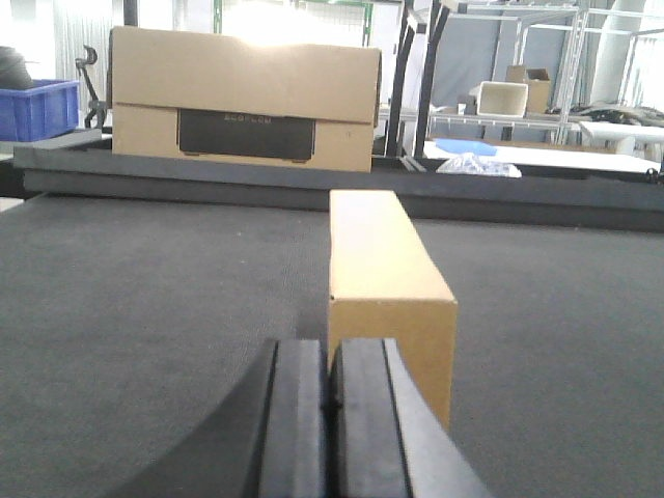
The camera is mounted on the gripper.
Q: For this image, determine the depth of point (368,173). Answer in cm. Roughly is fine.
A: approx. 94 centimeters
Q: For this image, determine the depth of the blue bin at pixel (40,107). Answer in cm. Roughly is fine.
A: approx. 163 centimeters
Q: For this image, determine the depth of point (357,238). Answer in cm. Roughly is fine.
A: approx. 30 centimeters
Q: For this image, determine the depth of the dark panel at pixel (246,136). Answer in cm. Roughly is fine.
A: approx. 94 centimeters
